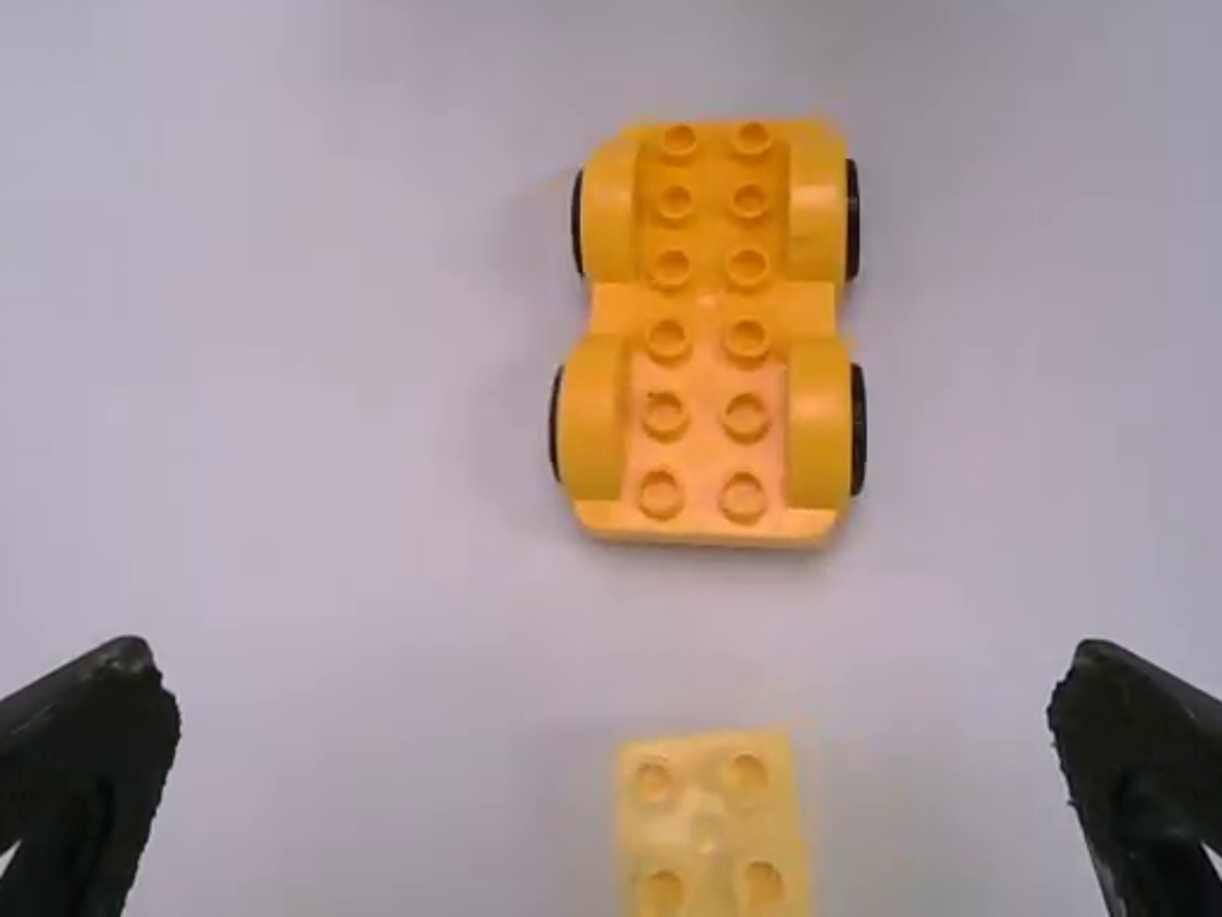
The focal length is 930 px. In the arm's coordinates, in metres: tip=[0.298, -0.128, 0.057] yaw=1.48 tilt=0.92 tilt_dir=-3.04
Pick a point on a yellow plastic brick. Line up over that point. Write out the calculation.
Yellow plastic brick: at (711, 844)
Where the gripper would land: (711, 731)
Offset right in the image ~ 0.000 m
Offset up in the image ~ -0.018 m
Image right, in the arm's axes = (cos(yaw), sin(yaw)) = (cos(1.48), sin(1.48)) = (0.091, 0.996)
Image up, in the arm's axes = (-sin(yaw), cos(yaw)) = (-0.996, 0.091)
Move = offset right * image right + offset up * image up = 0.000 * (0.091, 0.996) + (-0.018) * (-0.996, 0.091) = (0.018, -0.002) m
Goal = tip + move = (0.298, -0.128) + (0.018, -0.002) = (0.316, -0.130) m
Length of the move = sqrt(0.018**2 + (-0.002)**2) = 0.018 m
Already lined up (within 0.02 m)? 0.018 < 0.02, so yes
